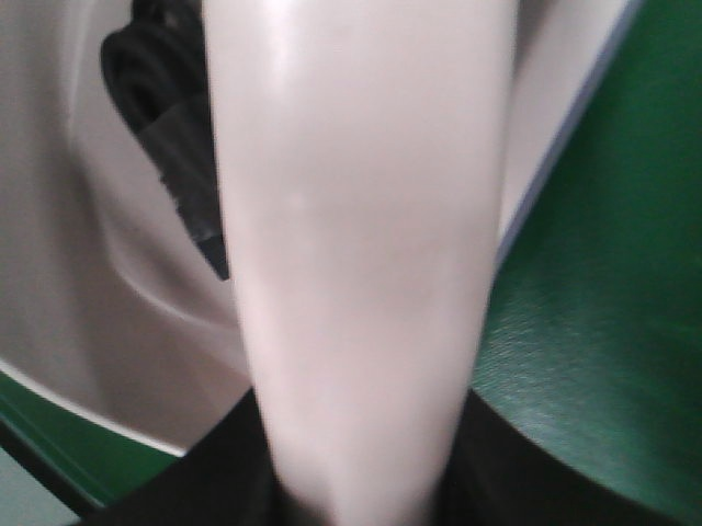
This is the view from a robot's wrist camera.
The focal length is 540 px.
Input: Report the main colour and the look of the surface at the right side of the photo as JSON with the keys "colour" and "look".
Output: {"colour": "dark green", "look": "slightly shiny"}
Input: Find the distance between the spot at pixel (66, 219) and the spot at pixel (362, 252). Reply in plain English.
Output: distance from the spot at pixel (66, 219) to the spot at pixel (362, 252) is roughly 0.136 m
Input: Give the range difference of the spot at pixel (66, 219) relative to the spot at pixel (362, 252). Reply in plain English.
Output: The spot at pixel (66, 219) is farther from the camera than the spot at pixel (362, 252) by 0.099 m.
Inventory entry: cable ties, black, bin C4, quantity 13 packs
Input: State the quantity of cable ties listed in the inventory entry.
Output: The entry lists 13 packs of cable ties.
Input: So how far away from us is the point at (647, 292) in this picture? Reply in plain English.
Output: Looking through the camera, the point at (647, 292) is about 0.175 m away.
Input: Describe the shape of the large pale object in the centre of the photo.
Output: It is long and smooth, with rounded sides that taper towards the bottom of the photo.
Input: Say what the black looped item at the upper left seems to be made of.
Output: Rubber or plastic, like a cable
